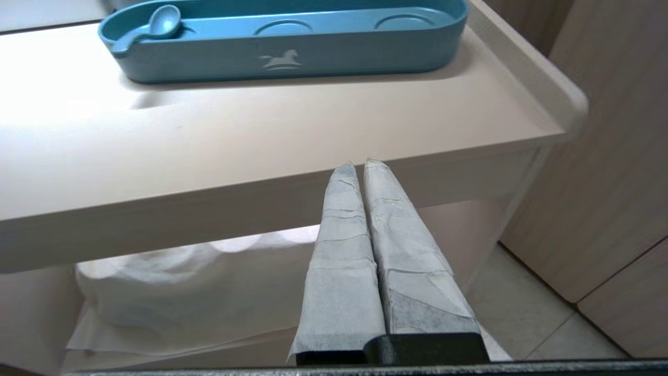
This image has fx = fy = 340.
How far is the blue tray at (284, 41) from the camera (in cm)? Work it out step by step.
True size ≈ 37.4 cm
Endpoints: (103, 41), (458, 41)
Size in the image = 458 − 103 = 355 px
Depth = focal length × true size ÷ size in the image = 340 × 37.4 ÷ 355 = 35.8 cm
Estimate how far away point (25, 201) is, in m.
0.28
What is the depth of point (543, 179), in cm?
88.4
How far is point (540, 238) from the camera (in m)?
0.98
